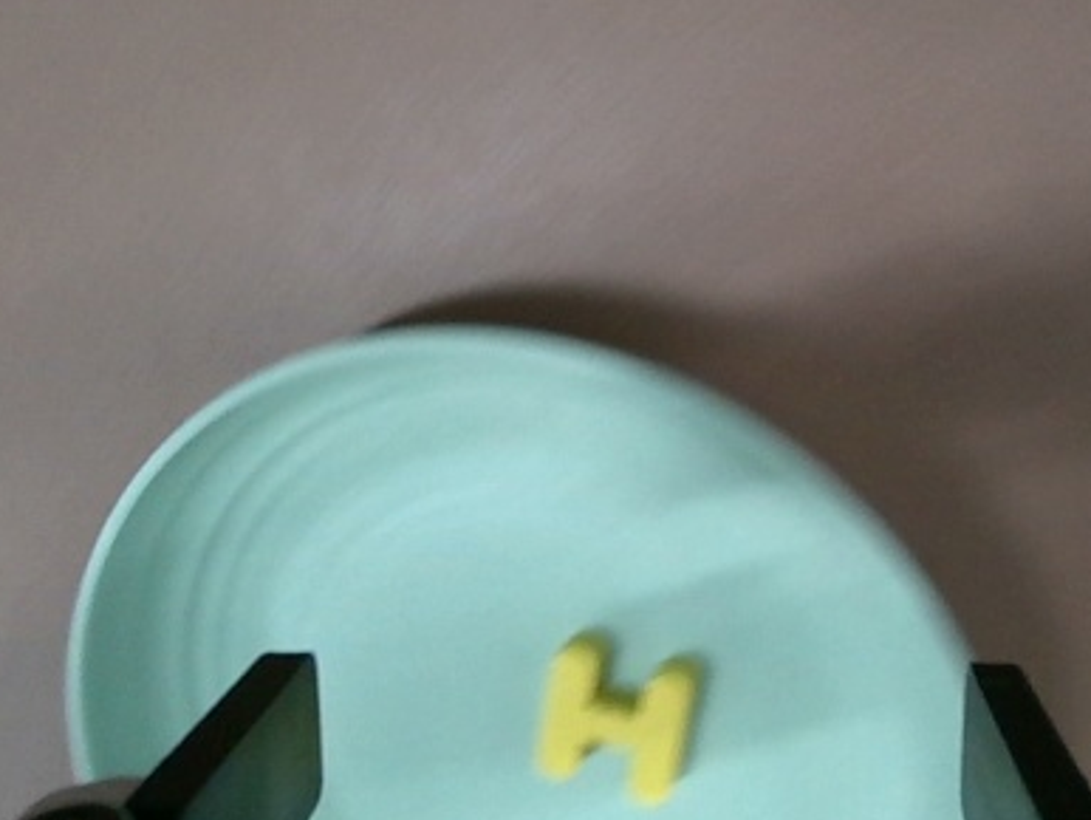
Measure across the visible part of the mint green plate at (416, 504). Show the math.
Real size ~ 19.6 cm
Opposite edges: (72, 648), (962, 648)
Size in the image = 962 - 72 = 890 px
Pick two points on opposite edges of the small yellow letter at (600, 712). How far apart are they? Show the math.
Real size ~ 3.1 cm
Opposite edges: (546, 697), (687, 737)
Size in the image = sqrt((687 - 546)**2 + (737 - 697)**2) = 147 px
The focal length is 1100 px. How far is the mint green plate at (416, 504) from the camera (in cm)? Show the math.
Depth = focal length * real size / size in the image = 1100 * 19.6 / 890 = 24.2 cm
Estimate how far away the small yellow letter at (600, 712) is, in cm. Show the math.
Depth = focal length * real size / size in the image = 1100 * 3.1 / 147 = 23.2 cm
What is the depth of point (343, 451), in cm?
23.0
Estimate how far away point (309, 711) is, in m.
0.148
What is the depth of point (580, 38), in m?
0.212
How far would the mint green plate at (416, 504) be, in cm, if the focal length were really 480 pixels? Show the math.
Depth = focal length * real size / size in the image = 480 * 19.6 / 890 = 10.6 cm
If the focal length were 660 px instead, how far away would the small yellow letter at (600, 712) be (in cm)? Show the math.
Depth = focal length * real size / size in the image = 660 * 3.1 / 147 = 13.9 cm
